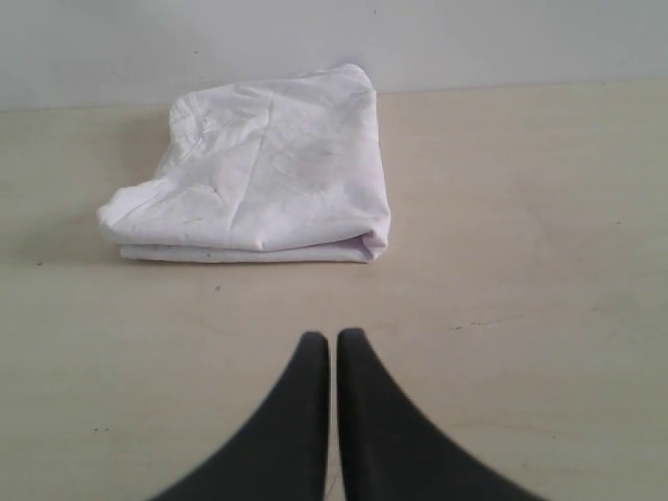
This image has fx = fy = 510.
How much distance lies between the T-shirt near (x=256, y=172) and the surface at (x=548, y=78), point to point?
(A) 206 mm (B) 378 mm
(B) 378 mm
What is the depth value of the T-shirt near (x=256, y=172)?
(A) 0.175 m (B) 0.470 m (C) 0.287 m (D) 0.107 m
(B) 0.470 m
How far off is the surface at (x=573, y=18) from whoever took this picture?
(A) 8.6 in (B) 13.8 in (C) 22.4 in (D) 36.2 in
(C) 22.4 in
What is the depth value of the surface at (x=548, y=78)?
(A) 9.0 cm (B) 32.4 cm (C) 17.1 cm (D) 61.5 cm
(D) 61.5 cm
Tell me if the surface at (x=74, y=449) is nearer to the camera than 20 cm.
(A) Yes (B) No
(B) No
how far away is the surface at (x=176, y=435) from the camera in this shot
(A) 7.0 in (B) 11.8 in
(B) 11.8 in
